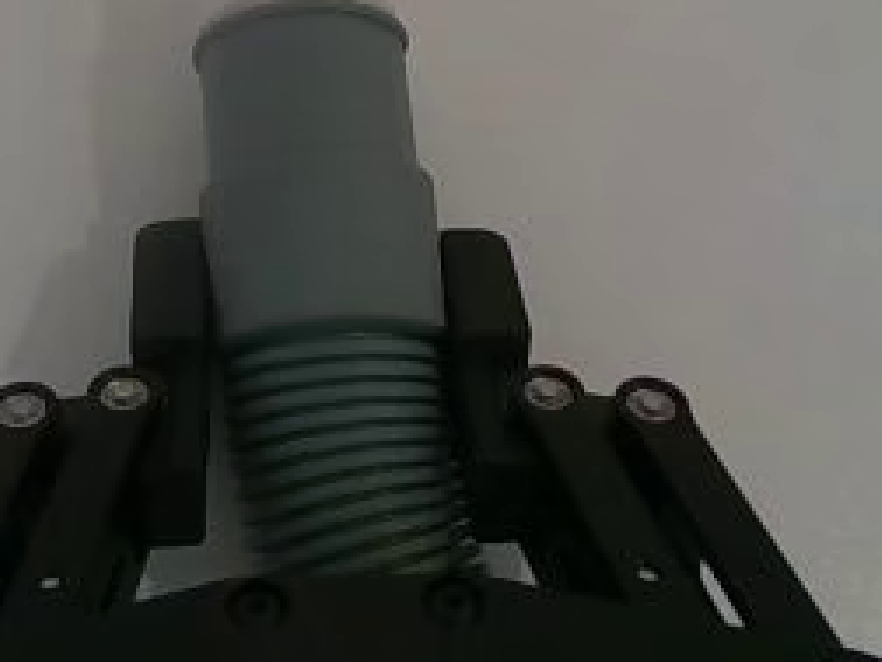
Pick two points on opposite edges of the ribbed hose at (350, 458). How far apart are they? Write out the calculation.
Actual size: about 2.2 cm
Edges: (239, 477), (449, 442)
Size in the image = sqrt((449 - 239)^2 + (477 - 442)^2) = 213 px
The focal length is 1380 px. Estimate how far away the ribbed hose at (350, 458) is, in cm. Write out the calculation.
Distance = focal length * actual size / size in the image = 1380 * 2.2 / 213 = 14.3 cm
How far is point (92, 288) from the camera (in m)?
0.161
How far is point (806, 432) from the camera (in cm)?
15.9
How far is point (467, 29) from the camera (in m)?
0.174
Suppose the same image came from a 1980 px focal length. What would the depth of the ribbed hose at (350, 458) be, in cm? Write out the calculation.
Distance = focal length * actual size / size in the image = 1980 * 2.2 / 213 = 20.5 cm
